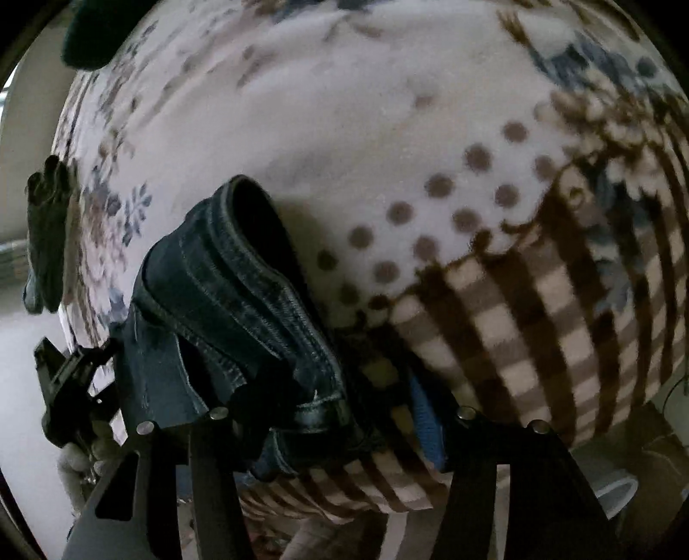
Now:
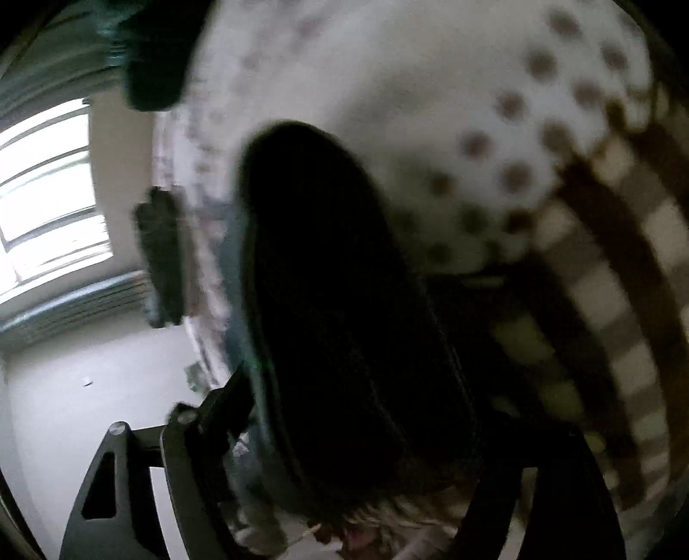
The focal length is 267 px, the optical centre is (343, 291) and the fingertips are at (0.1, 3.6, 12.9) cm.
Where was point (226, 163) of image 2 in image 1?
[129, 157]
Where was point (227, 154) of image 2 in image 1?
[133, 150]
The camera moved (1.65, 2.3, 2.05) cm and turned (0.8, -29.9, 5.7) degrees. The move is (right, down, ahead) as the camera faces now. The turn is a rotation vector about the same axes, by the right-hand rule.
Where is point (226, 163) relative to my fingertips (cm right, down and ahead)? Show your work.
Same point in image 1: (129, 157)
Lens distortion: too large to triangulate
Depth by eye ≈ 22.3 cm
Right of the camera ≈ -11.6 cm
Down from the camera ≈ -12.7 cm
From the fingertips = (right, down, depth) − fingertips = (-11.6, -12.7, 22.3) − (0.1, 3.6, 12.9) = (-11.7, -16.3, 9.4) cm
Between the fingers? no
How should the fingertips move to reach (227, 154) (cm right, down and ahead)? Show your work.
Same point in image 1: (133, 150)
Lens distortion: too large to triangulate
Depth by eye ≈ 21.6 cm
Right of the camera ≈ -11.2 cm
Down from the camera ≈ -13.3 cm
From the fingertips = (right, down, depth) − fingertips = (-11.2, -13.3, 21.6) − (0.1, 3.6, 12.9) = (-11.3, -16.9, 8.7) cm
Between the fingers? no
